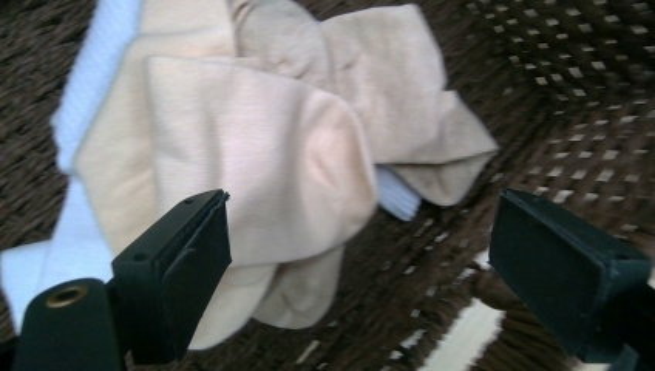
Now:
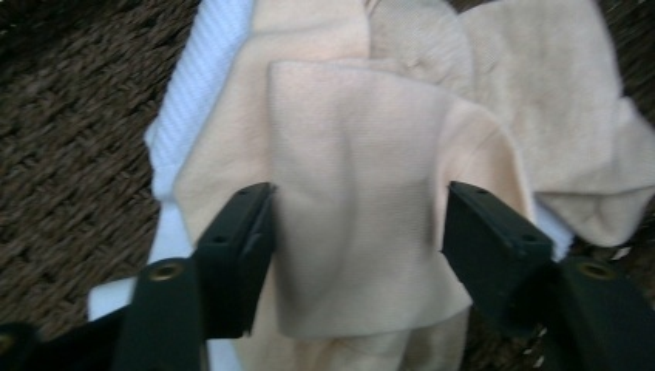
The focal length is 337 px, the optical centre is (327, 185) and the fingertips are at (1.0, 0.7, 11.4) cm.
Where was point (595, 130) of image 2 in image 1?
[424, 114]
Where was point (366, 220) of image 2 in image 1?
[230, 180]
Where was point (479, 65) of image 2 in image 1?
[335, 63]
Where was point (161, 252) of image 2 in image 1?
[68, 219]
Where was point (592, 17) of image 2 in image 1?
[421, 28]
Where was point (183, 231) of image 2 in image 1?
[86, 198]
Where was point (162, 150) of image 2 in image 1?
[65, 130]
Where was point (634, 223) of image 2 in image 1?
[465, 187]
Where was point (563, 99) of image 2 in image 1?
[402, 91]
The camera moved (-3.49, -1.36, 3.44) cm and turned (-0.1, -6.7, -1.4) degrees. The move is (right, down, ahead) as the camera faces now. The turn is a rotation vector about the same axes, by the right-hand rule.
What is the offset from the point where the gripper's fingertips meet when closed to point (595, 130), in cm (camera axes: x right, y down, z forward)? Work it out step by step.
Match in image 1: (424, 114)
Lens distortion: small
With the camera's turn undone = (424, 114) rotated by (0.1, 6.7, 1.4) degrees = (470, 113)
Shift in x = 470 - 595 = -125 px
Pixels from centre = 470 - 327 = 143 px
Depth = (focal length * move right - pixels from centre * move ahead) / shift = (337 * (-3.49) - 143 * 3.44) / (-125) = (-1176.13 - 491.92) / (-125) = -1668.05 / (-125) = 13.3 cm
Right of the camera = (x - centre x) * depth / focal length = (595 - 327) * 13.3 / 337 = 10.6 cm
Down from the camera = (y - centre y) * depth / focal length = (130 - 185) * 13.3 / 337 = -2.2 cm
Offset = (right, down, depth) - fingertips = (10.6, -2.2, 13.3) - (1.0, 0.7, 11.4) = (9.6, -2.9, 1.9) cm
If I closed now, would that point be between the fingertips? no
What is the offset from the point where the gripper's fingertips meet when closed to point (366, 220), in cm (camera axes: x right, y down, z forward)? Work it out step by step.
Match in image 1: (230, 180)
Lens distortion: small
With the camera's turn undone = (230, 180) rotated by (0.1, 6.7, 1.4) degrees = (272, 178)
Shift in x = 272 - 366 = -94 px
Pixels from centre = 272 - 327 = -55 px
Depth = (focal length * move right - pixels from centre * move ahead) / shift = (337 * (-3.49) - (-55) * 3.44) / (-94) = (-1176.13 - (-189.2)) / (-94) = -986.93 / (-94) = 10.5 cm
Right of the camera = (x - centre x) * depth / focal length = (366 - 327) * 10.5 / 337 = 1.2 cm
Down from the camera = (y - centre y) * depth / focal length = (220 - 185) * 10.5 / 337 = 1.1 cm
Offset = (right, down, depth) - fingertips = (1.2, 1.1, 10.5) - (1.0, 0.7, 11.4) = (0.2, 0.4, -0.9) cm
If I closed now, would that point be between the fingertips? yes
